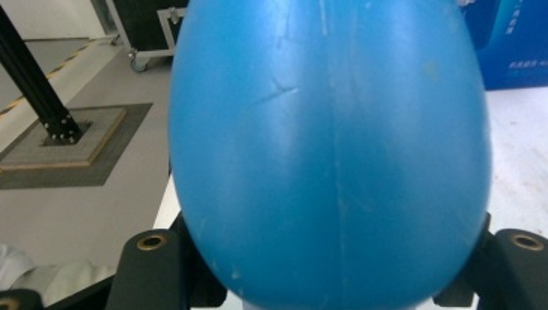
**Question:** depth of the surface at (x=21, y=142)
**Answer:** 1.53 metres

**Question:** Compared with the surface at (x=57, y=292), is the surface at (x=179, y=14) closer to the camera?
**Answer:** no

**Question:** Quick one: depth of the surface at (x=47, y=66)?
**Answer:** 2.27 metres

